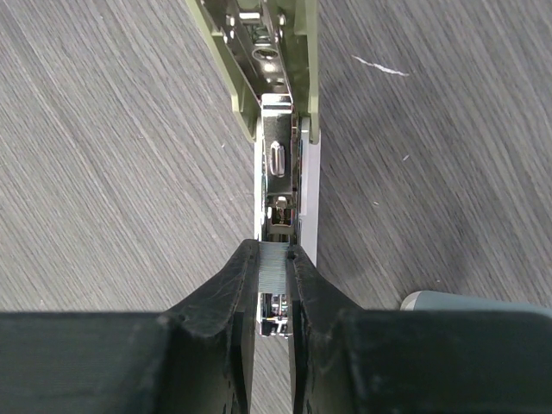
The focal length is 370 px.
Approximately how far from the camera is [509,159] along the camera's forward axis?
6.43 inches

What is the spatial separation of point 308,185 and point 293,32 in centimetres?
7.6

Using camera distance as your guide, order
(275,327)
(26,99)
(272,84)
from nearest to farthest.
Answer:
(272,84) < (275,327) < (26,99)

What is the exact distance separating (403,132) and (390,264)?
62 mm

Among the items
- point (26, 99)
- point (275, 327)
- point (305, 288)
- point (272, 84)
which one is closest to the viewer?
point (305, 288)

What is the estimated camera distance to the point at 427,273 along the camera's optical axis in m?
0.18

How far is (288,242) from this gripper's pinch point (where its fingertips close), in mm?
11

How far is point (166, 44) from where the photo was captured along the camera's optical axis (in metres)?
0.17

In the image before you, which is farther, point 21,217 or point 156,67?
point 21,217

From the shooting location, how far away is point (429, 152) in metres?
0.17

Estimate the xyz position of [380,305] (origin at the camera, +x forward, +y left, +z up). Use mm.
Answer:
(183, -52, -49)

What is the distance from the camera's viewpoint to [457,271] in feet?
0.57

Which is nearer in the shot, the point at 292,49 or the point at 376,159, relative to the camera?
the point at 292,49

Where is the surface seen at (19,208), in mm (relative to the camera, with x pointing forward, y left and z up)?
(202, 139, -1)

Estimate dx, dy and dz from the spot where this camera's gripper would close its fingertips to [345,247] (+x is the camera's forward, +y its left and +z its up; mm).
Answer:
(31, -35, -2)

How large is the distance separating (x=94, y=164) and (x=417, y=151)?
0.522ft

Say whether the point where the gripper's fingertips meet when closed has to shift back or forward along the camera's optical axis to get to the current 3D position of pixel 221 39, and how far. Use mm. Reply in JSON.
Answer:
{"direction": "back", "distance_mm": 53}

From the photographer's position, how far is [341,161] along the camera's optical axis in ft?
0.57

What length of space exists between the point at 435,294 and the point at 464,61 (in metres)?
0.10

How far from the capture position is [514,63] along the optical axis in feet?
0.51

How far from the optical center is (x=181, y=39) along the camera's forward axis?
17.4 cm

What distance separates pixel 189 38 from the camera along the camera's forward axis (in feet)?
0.57

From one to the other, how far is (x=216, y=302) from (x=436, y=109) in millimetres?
133

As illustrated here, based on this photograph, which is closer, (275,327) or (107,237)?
(275,327)

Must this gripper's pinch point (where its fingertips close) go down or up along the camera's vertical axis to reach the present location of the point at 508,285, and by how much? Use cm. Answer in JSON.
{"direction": "down", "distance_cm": 2.0}

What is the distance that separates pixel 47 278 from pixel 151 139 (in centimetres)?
10.1

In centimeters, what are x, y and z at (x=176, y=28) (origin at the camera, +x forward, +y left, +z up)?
(17.4, 4.6, 8.3)
